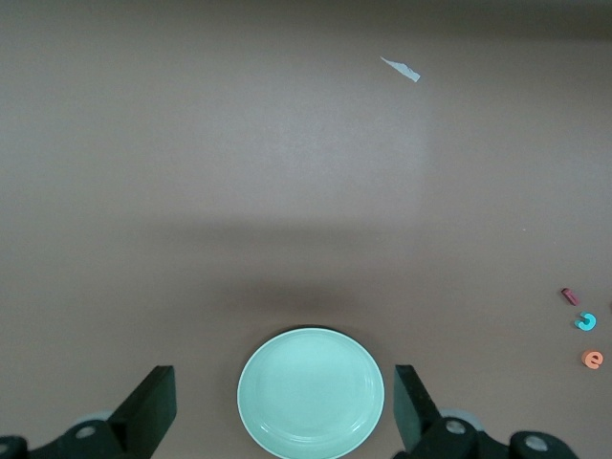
[request] What is the fingertip distance to the green plate located at <310, 392>? [m]
[reply] 0.388
[request] What is the fingertip distance to the paper scrap located at <400, 68>? [m]
[reply] 0.423
